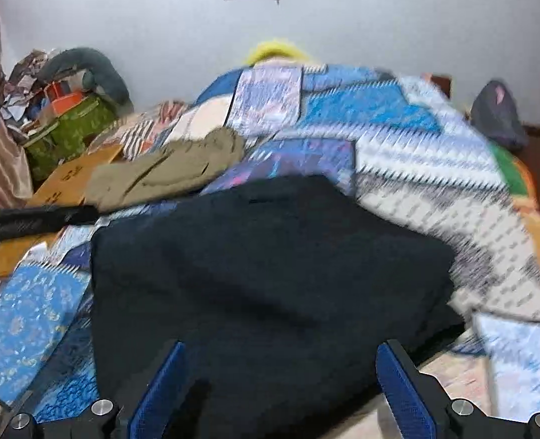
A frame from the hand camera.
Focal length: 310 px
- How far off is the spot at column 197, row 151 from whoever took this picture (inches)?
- ~21.8 inches
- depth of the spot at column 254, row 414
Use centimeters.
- ~11.6 centimeters
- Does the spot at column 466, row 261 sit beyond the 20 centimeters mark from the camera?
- yes
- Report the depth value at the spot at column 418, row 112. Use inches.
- ~18.9 inches
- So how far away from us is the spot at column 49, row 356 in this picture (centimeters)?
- ~26.9 centimeters
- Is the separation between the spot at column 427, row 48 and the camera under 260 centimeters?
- yes
